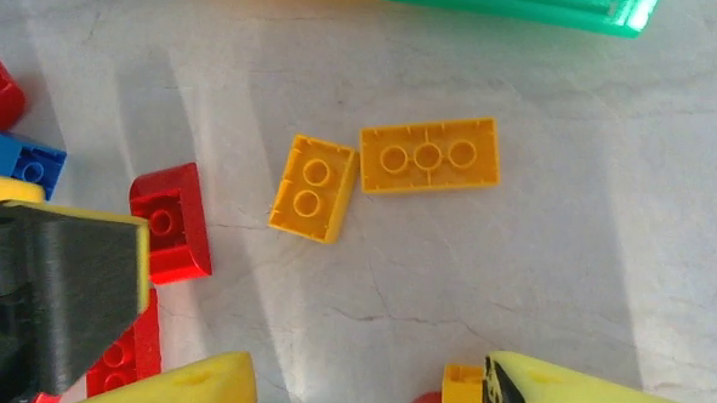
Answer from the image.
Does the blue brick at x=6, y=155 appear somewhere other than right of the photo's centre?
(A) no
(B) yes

(B) yes

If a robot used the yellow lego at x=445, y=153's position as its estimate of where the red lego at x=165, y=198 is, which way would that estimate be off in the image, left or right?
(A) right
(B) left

(A) right

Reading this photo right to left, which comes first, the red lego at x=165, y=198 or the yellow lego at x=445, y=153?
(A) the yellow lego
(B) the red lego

(A) the yellow lego

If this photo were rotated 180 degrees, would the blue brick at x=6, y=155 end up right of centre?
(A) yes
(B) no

(A) yes

